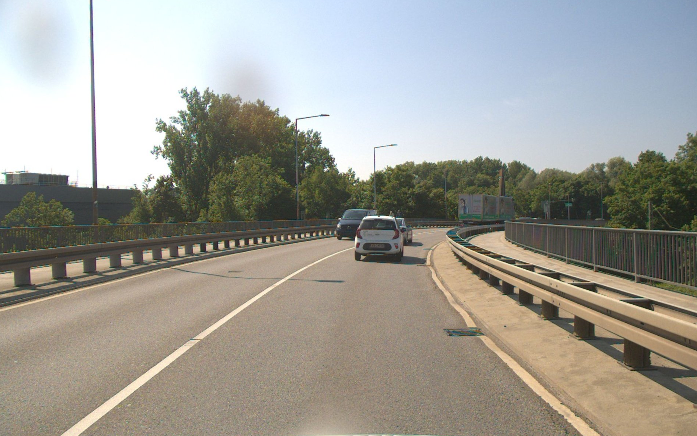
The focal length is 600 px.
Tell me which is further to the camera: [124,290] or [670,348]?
[124,290]

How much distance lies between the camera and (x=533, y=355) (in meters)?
6.24

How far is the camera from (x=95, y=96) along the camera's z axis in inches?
803

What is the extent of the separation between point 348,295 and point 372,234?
8.45 meters

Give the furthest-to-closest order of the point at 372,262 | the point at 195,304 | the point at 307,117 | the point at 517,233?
the point at 307,117, the point at 517,233, the point at 372,262, the point at 195,304

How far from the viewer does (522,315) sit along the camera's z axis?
27.7 ft

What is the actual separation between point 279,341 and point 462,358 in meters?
2.16

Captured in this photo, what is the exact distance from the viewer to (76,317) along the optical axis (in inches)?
340

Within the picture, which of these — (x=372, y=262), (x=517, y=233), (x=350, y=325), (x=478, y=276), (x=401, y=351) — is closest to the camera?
(x=401, y=351)

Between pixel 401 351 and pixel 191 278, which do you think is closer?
pixel 401 351

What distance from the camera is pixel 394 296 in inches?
442

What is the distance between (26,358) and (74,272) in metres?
8.83

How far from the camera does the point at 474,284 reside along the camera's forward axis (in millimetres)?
12357

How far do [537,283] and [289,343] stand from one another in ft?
11.0

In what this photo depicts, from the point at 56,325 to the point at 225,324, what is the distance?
87.3 inches

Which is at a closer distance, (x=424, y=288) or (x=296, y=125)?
(x=424, y=288)

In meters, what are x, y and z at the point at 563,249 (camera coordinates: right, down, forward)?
(6.14, 0.85, 16.93)

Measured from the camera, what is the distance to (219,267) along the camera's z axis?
665 inches

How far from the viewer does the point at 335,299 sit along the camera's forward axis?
1077 cm

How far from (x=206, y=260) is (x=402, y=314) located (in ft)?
37.9

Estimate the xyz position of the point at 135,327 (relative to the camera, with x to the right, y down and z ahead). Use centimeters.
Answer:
(-282, 138, 793)

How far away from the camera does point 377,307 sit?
9.88 m

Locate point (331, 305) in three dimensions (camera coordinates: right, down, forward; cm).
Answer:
(-29, 140, 1002)
